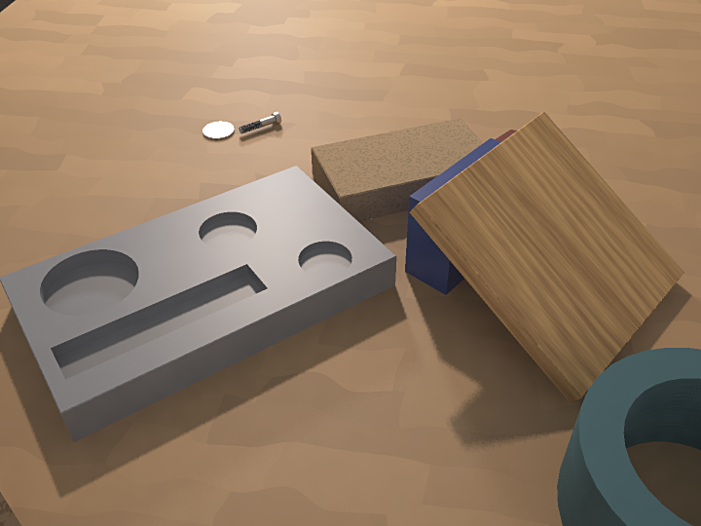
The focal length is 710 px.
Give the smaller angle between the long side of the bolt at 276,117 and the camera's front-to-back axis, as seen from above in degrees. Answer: 56°
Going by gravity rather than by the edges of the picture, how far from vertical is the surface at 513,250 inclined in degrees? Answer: 59°
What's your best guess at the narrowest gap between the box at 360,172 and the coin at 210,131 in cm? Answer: 8.3 cm
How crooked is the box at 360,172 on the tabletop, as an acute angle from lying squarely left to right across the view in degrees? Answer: 19°
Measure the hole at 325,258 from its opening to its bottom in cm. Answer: 0.5 cm
